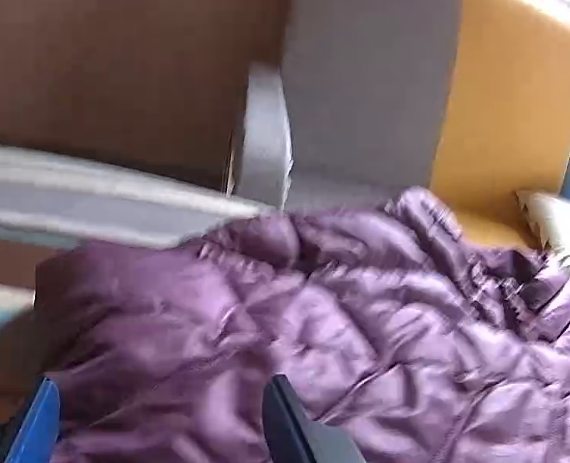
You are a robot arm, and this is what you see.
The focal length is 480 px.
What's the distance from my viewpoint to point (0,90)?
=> 1.31 meters
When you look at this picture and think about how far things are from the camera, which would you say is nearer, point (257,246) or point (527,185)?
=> Point (257,246)
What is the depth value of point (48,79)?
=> 1.30 meters
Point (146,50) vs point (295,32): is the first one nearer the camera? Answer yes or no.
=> No
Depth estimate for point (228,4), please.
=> 1.20 meters
